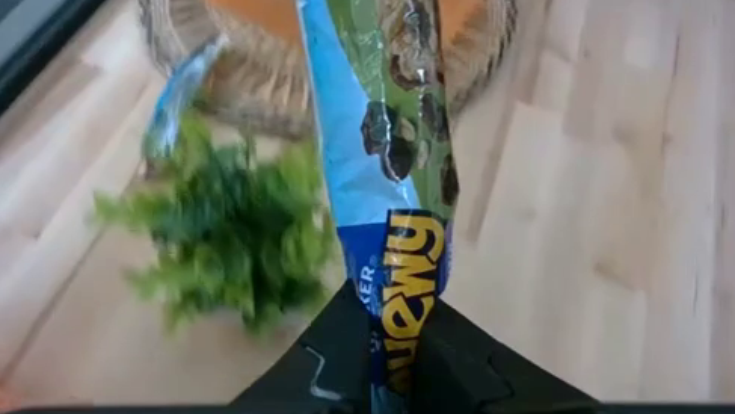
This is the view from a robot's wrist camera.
- depth of the surface at (202, 127) (centimeters): 40
- distance from camera to the surface at (441, 126) (centimeters): 9
- closer one (the surface at (611, 191), the surface at (643, 366)): surface at (643, 366)
- the surface at (56, 37) range from camera (centimeters): 42
- sensor-to-surface at (65, 98) distance (centimeters): 41
